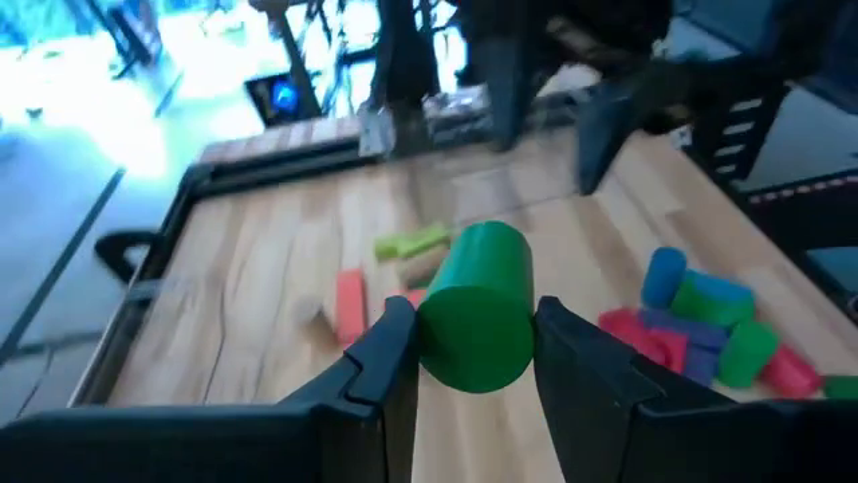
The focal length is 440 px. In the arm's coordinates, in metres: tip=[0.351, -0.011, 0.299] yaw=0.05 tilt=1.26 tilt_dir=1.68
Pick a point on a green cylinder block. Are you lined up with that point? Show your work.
Green cylinder block: at (476, 315)
Where the gripper would land if it went straight down: (473, 321)
Gap right in the picture ≈ 0.001 m
Gap up in the picture ≈ -0.005 m
Picture right, in the arm's axes = (cos(yaw), sin(yaw)) = (cos(0.05), sin(0.05)) = (0.999, 0.050)
Picture up, in the arm's axes = (-sin(yaw), cos(yaw)) = (-0.050, 0.999)
Move = gap right × picture right + gap up × picture up = 0.001 × (0.999, 0.050) + (-0.005) × (-0.050, 0.999) = (0.001, -0.005) m
Goal = tip + move = (0.351, -0.011) + (0.001, -0.005) = (0.352, -0.016) m
Length of the move = √(0.001² + (-0.005)²) = 0.005 m
Lined up (within 0.02 m)? 0.005 < 0.02, so yes
